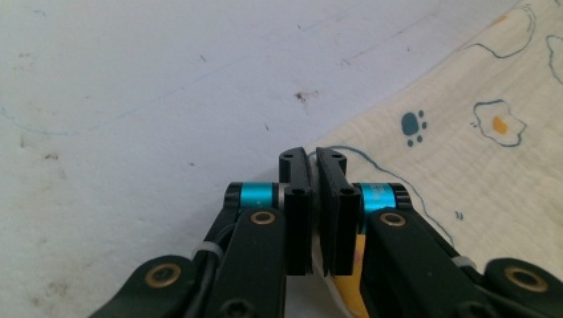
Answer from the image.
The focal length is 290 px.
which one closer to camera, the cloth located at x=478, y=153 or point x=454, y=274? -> The cloth located at x=478, y=153 and point x=454, y=274 differ in depth, and the closer of them is point x=454, y=274.
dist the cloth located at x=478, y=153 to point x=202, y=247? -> The cloth located at x=478, y=153 and point x=202, y=247 are 0.143 meters apart.
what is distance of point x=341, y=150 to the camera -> From the viewpoint of this photo, point x=341, y=150 is 0.125 meters away.
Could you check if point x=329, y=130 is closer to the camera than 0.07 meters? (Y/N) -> N.
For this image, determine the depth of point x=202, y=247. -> The photo places point x=202, y=247 at a depth of 0.067 meters.
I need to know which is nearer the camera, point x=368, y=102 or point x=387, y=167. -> In the depth comparison of point x=368, y=102 and point x=387, y=167, the closer one is point x=387, y=167.
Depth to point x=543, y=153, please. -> Relative to the camera, point x=543, y=153 sits at a depth of 0.148 meters.
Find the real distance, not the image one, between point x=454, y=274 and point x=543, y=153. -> The estimated distance from point x=543, y=153 to point x=454, y=274 is 0.142 meters.
